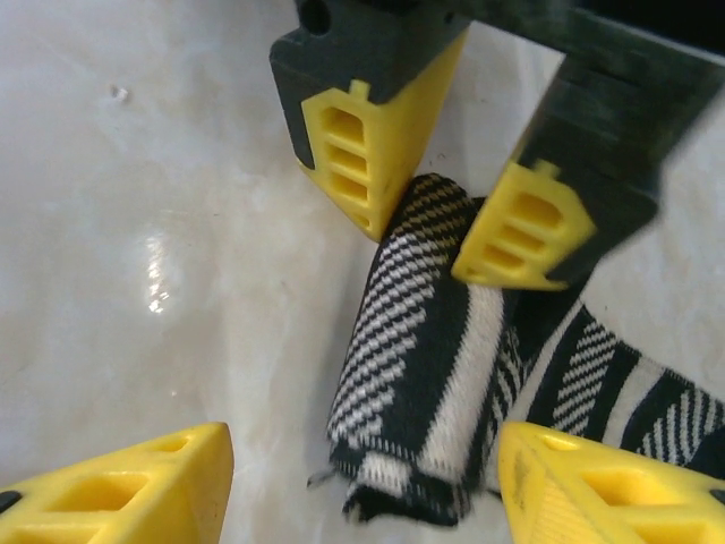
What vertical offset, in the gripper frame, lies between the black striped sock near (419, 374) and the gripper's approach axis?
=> up: 3 millimetres
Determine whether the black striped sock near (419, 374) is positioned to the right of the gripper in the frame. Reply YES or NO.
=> YES
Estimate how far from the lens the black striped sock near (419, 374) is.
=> about 109 millimetres
